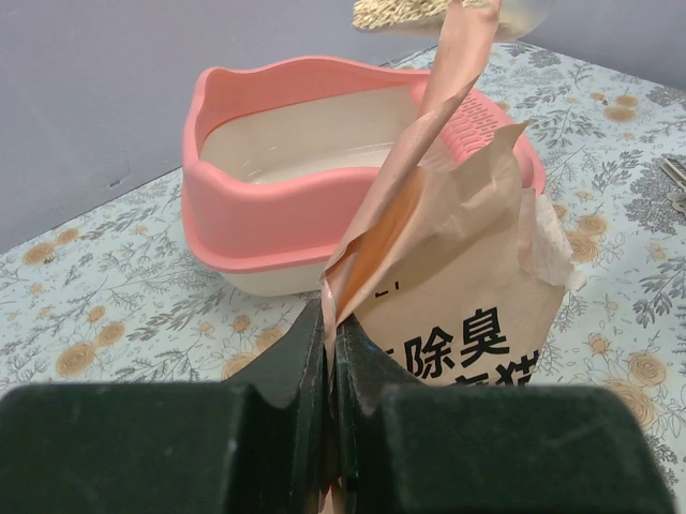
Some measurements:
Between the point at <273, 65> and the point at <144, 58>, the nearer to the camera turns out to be the point at <273, 65>.
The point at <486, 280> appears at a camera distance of 16.5 cm.
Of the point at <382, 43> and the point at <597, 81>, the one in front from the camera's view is the point at <597, 81>.
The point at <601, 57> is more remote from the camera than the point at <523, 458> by 68.4 cm.
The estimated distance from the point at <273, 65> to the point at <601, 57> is 59.0 cm.
